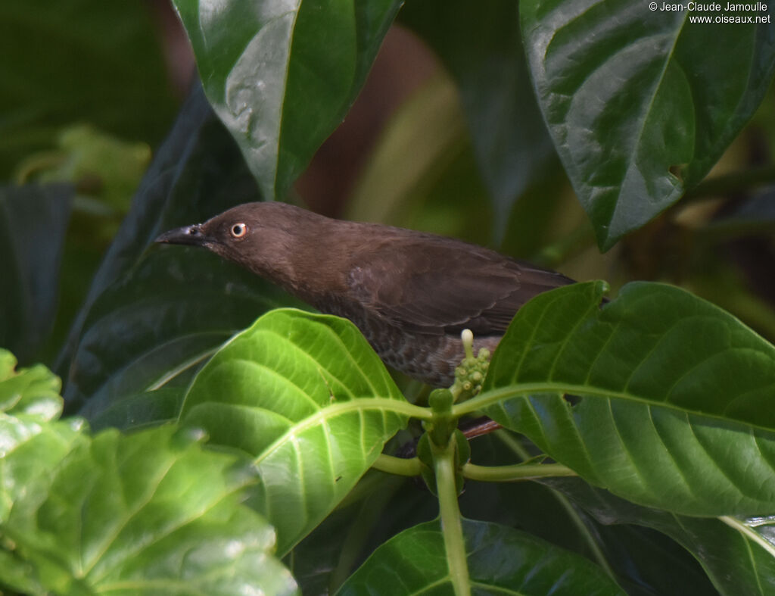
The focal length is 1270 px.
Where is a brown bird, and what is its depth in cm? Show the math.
Location: (379, 279)
Edge pixels: (159, 236), (571, 283)
Apparent size = sqrt((571 - 159)^2 + (283 - 236)^2) = 415 px
True size ≈ 18.7 cm
Distance = focal length * true size / apparent size = 1270 * 18.7 / 415 = 57.2 cm
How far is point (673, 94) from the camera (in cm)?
42.0
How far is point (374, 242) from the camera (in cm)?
58.1
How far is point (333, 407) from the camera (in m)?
0.396
